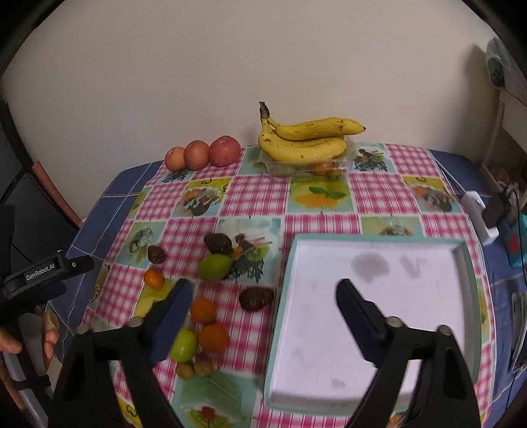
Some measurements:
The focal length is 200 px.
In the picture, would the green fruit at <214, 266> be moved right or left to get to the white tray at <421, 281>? right
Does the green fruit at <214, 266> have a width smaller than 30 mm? no
